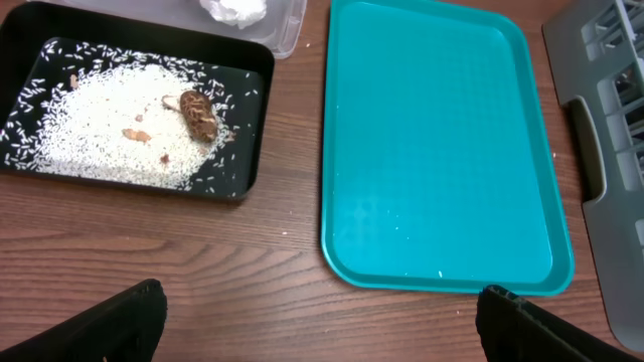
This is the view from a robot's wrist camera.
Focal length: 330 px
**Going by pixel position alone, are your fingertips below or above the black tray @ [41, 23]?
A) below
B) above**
A) below

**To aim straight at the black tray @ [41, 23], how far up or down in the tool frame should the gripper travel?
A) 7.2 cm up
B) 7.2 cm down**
A) 7.2 cm up

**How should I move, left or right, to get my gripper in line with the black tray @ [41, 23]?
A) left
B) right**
A) left

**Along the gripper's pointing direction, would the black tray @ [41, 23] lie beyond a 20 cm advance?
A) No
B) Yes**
B) Yes

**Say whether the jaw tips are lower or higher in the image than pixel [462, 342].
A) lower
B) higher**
B) higher

